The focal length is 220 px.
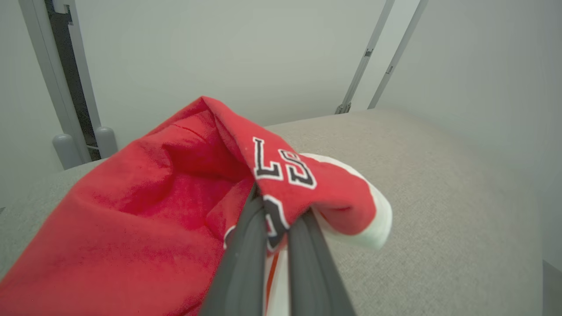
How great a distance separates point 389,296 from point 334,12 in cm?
84.1

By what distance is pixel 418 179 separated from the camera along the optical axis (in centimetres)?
40.4

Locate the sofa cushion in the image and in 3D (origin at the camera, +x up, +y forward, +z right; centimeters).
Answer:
(438, 228), at (-10.6, 31.0, 23.7)

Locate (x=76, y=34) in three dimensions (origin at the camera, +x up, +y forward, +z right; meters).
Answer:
(0.235, 0.385, -0.386)

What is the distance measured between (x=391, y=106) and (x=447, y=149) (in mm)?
475

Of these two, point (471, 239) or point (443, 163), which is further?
point (443, 163)

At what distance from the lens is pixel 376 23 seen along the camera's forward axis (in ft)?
3.004

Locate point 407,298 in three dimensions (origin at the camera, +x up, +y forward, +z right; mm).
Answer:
(-147, 216, 134)

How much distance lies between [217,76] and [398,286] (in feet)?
2.063

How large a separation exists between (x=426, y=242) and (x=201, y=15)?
24.94 inches

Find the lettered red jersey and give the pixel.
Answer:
(154, 211)

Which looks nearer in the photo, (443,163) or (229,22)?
(443,163)

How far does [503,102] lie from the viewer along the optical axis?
67.5 cm

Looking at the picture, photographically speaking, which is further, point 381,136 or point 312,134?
point 381,136

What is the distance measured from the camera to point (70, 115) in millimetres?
458

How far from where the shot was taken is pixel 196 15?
0.494m

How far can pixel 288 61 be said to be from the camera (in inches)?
29.61

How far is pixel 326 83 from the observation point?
3.188 ft

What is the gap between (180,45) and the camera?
0.512 metres
